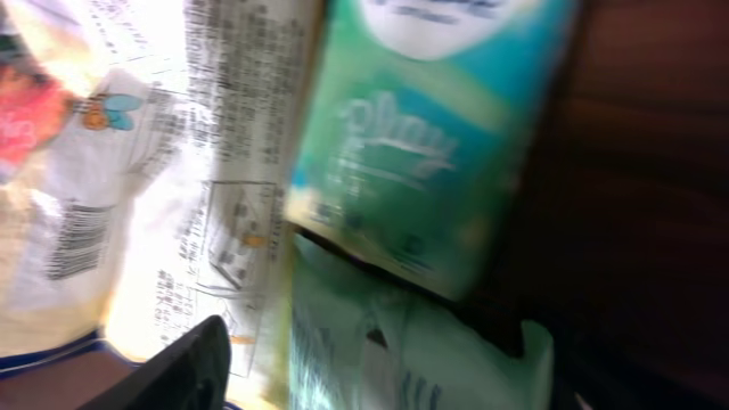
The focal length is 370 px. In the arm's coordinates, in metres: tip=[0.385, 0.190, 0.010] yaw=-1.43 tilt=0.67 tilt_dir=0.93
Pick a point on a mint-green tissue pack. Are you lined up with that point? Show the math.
Mint-green tissue pack: pixel (436, 67)
Spot straight below the gripper: (360, 339)
Gap right in the image ≈ 0.024 m
Gap up in the image ≈ 0.062 m
Image right, in the arm's axes = (cos(yaw), sin(yaw)) = (cos(-1.43), sin(-1.43)) = (0.140, -0.990)
Image up, in the arm's axes = (-sin(yaw), cos(yaw)) = (0.990, 0.140)
Move = gap right × image right + gap up × image up = 0.024 × (0.140, -0.990) + 0.062 × (0.990, 0.140) = (0.065, -0.015) m
Goal = tip + move = (0.385, 0.190) + (0.065, -0.015) = (0.450, 0.175) m
Distance to move = √(0.065² + (-0.015)²) = 0.067 m
Lined up (within 0.02 m)? 0.067 ≥ 0.02, so no
